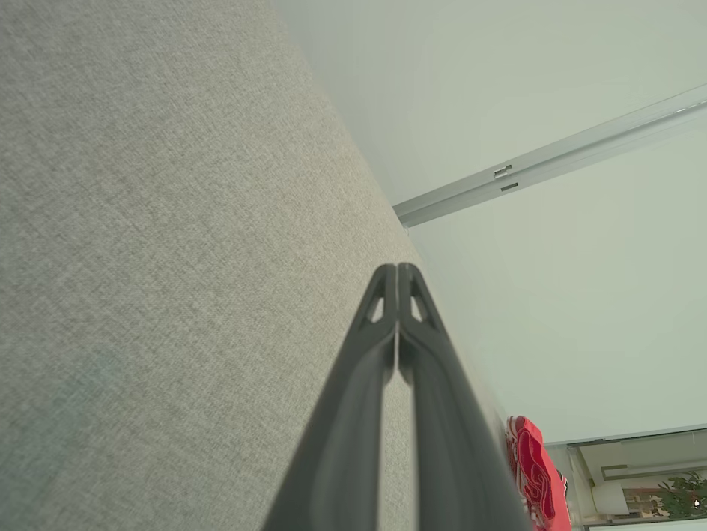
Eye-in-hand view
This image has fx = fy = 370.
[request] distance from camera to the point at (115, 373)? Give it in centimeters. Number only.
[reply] 14.4
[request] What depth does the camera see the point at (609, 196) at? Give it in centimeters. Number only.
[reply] 66.3
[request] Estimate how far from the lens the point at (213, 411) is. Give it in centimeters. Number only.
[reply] 17.1
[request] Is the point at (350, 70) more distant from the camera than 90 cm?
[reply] nope
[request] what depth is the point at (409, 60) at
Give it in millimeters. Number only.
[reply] 609
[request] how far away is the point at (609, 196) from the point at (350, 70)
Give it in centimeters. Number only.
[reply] 54.7
